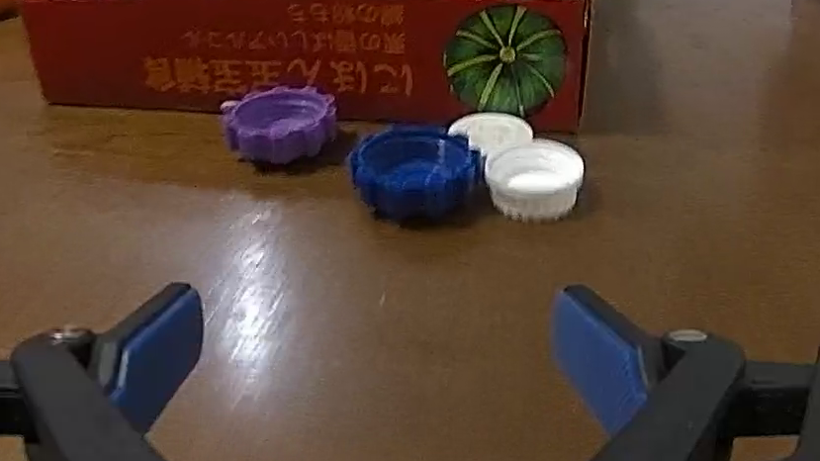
Query: Scanning the photo from the right edge inward, does the blue cap at <413, 171> show up later than the purple cap at <277, 126>?
Result: No.
Query: If one person said the purple cap at <277, 126> is left of the blue cap at <413, 171> and another said the blue cap at <413, 171> is left of the purple cap at <277, 126>, which claim would be right, the first claim or the second claim?
Result: The first claim.
